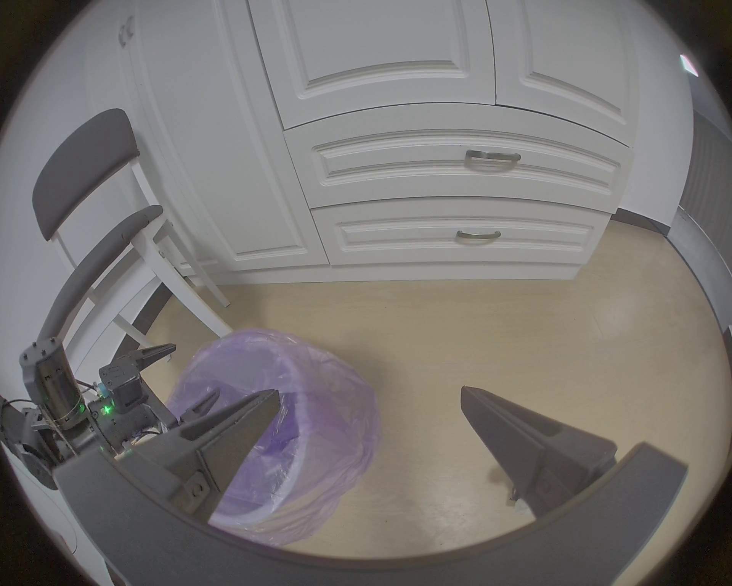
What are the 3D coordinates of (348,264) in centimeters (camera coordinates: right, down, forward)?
(-5.2, -8.6, 57.9)

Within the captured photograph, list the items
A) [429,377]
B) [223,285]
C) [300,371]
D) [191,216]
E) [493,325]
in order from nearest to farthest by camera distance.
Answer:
[300,371] → [429,377] → [493,325] → [191,216] → [223,285]

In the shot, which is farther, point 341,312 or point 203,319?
point 341,312

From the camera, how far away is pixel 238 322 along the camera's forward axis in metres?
0.602

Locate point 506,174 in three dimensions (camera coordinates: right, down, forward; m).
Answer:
(0.279, -0.237, 0.306)

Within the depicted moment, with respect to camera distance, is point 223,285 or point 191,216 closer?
point 191,216

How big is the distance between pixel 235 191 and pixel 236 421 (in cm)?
55.6

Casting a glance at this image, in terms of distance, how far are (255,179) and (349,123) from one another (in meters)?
0.256

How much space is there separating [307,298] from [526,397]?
64.3 cm

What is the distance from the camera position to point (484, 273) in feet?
1.720

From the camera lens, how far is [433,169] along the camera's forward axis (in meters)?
0.335

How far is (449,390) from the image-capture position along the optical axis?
0.370 metres

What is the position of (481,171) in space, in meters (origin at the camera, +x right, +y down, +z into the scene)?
(0.227, -0.238, 0.316)

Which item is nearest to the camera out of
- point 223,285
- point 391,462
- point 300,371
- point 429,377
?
point 300,371

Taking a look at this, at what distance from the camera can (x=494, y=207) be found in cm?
36.9

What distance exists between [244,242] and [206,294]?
43.2 centimetres

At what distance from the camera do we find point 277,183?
1.308ft

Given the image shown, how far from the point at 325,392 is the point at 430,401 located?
0.268 metres

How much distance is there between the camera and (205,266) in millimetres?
659

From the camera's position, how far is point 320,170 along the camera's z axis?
368mm

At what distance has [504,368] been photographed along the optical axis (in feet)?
1.210

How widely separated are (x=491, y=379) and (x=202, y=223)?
90.8cm

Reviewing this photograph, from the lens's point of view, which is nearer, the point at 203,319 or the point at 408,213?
the point at 203,319
